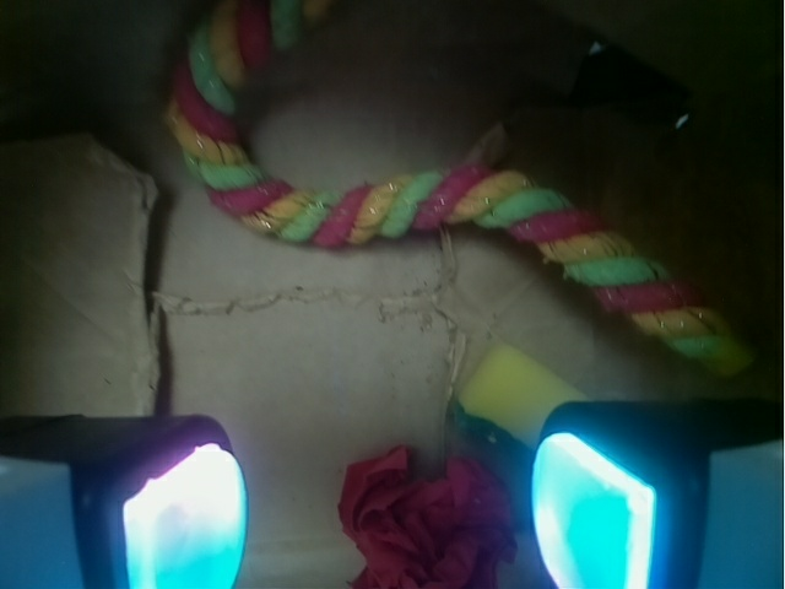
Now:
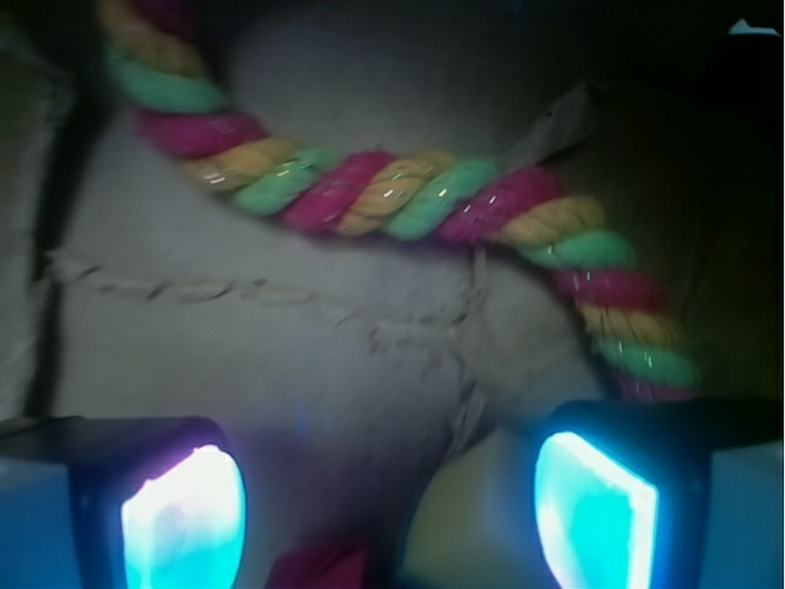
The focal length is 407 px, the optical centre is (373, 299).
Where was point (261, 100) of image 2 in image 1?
[279, 167]
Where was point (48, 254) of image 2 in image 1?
[154, 295]
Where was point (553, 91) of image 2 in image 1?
[471, 122]
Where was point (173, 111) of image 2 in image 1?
[230, 187]
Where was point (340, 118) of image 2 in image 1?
[333, 169]
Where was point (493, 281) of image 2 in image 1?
[456, 257]
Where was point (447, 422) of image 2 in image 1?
[444, 359]
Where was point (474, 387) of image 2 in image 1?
[458, 332]
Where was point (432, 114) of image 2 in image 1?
[393, 155]
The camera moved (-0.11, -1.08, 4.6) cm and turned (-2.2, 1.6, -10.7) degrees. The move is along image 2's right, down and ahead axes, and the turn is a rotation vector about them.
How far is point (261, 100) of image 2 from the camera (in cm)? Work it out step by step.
Match in image 1: (279, 167)
Lens distortion: small
Without the rotation = (279, 167) rotated by (2.2, -1.6, 10.7) degrees = (294, 132)
Shift in x = 294 − 261 = 33 px
Pixels from centre = 294 − 373 = -79 px
Depth = (focal length × move right − pixels from centre × move ahead) / shift = (407 × (-0.11) − (-79) × 4.6) / 33 = (-44.77 − (-363.4)) / 33 = 318.63 / 33 = 9.7 cm
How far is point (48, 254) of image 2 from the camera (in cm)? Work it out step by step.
Match in image 1: (154, 295)
Lens distortion: too large to triangulate
Depth by eye ≈ 9.2 cm
